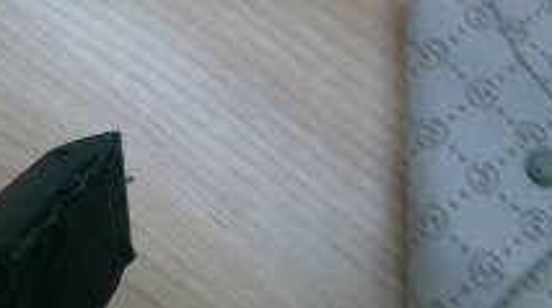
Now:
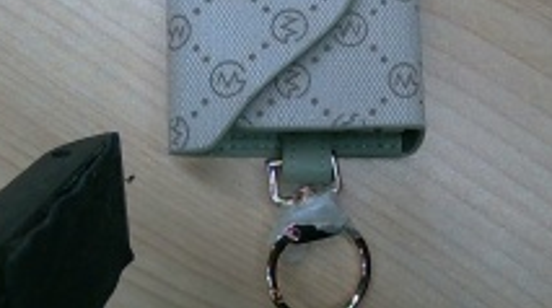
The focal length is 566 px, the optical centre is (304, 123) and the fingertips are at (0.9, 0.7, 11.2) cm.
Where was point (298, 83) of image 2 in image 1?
[538, 276]
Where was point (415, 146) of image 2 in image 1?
out of view
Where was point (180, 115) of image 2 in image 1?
[436, 300]
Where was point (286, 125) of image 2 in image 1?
out of view
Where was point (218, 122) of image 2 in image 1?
out of view
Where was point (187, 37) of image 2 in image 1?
[445, 227]
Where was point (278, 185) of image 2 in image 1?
out of view
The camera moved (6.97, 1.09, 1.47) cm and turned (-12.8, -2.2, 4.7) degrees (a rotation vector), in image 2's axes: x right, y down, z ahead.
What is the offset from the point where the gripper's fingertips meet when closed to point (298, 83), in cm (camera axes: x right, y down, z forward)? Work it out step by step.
In image 1: (538, 276)
Lens distortion: small
With the camera's turn undone = (538, 276) rotated by (12.8, 2.2, -4.7) degrees = (563, 128)
Disparity in x = 563 − 298 = 265 px
Pixels from centre = 563 − 304 = 259 px
Depth = (focal length × move right − pixels from centre × move ahead) / disparity = (566 × 6.97 − 259 × 1.47) / 265 = (3945.02 − 380.73) / 265 = 3564.29 / 265 = 13.5 cm
Right of the camera = (x − centre x) × depth / focal length = (298 − 304) × 13.5 / 566 = -0.1 cm
Down from the camera = (y − centre y) × depth / focal length = (83 − 123) × 13.5 / 566 = -1.0 cm
From the fingertips = (right, down, depth) − fingertips = (-0.1, -1.0, 13.5) − (0.9, 0.7, 11.2) = (-1.0, -1.7, 2.3) cm
Between the fingers? no
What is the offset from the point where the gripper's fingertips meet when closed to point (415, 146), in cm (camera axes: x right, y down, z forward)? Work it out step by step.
In image 1: out of view, so can't triangulate
Estimated depth ≈ 14.6 cm
Right of the camera = (x − centre x) × depth / focal length = (415 − 304) × 14.6 / 566 = 2.9 cm
Down from the camera = (y − centre y) × depth / focal length = (146 − 123) × 14.6 / 566 = 0.6 cm
From the fingertips = (right, down, depth) − fingertips = (2.9, 0.6, 14.6) − (0.9, 0.7, 11.2) = (2.0, -0.1, 3.4) cm
Between the fingers? no
